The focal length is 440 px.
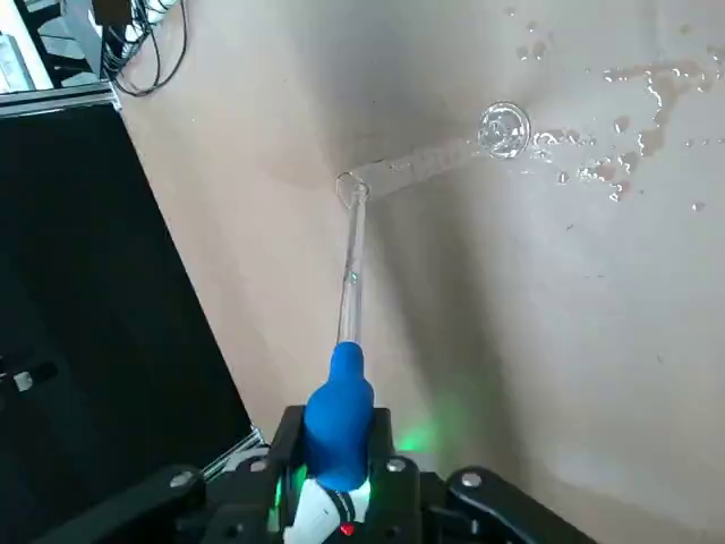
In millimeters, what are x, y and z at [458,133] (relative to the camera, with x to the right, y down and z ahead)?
(111, -165, 515)

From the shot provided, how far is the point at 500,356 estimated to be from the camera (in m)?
0.603

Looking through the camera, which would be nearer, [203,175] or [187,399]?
[203,175]

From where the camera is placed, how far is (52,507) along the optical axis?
1128 millimetres

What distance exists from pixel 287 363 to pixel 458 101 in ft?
2.596

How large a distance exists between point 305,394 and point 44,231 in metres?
0.790

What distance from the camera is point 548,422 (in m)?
0.587

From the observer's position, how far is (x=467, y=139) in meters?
0.509

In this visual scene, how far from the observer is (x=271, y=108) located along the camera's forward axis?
743 millimetres

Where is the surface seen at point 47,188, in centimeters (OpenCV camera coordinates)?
(-81.8, -22.0, 112.2)

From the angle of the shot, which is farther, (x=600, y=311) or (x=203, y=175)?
(x=203, y=175)

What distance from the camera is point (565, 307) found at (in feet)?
1.658

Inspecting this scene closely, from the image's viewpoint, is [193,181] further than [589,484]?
Yes

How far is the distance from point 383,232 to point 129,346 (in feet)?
3.101

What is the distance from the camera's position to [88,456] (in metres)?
1.178

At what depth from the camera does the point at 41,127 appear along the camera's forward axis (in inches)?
43.91

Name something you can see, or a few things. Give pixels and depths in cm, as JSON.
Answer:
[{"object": "graduated cylinder", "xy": [424, 167], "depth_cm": 38.6}]

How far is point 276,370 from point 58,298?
0.599 meters
